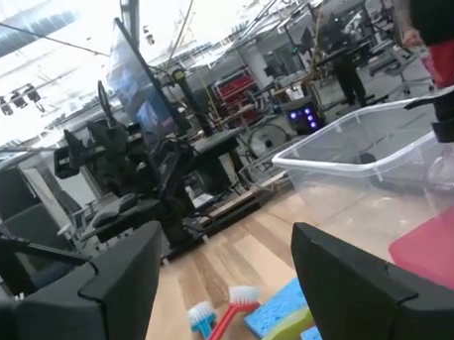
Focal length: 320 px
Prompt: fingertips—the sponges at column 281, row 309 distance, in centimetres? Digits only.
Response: 32.9

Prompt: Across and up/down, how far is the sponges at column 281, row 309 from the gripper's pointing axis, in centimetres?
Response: 9.3 to the right and 23.2 down

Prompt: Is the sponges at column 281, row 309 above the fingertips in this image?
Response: no

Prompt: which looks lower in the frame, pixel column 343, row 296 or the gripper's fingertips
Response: pixel column 343, row 296

